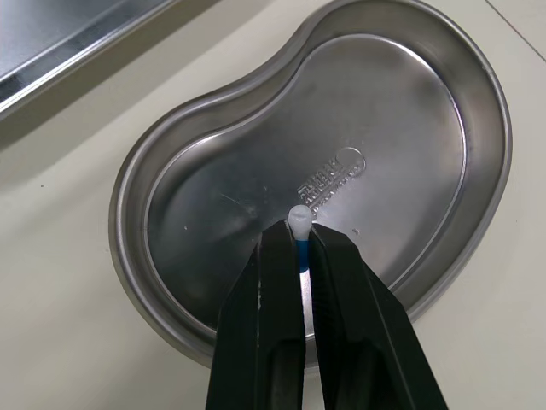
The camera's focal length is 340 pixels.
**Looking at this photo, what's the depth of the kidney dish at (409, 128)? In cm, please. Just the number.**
15.7

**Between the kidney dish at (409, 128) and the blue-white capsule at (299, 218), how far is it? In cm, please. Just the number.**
9.2

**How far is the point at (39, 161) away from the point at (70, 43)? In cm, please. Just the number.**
5.3

